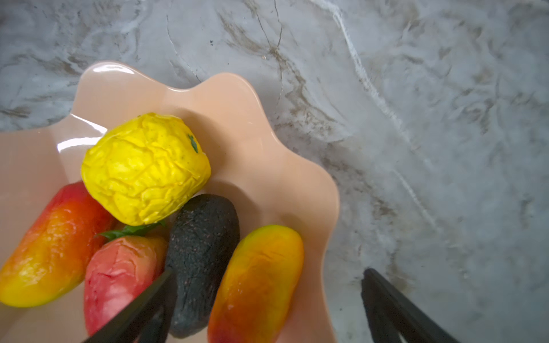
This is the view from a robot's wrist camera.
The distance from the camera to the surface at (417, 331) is 6 cm.
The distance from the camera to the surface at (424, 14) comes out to 25 cm.
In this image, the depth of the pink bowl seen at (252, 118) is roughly 14 cm.
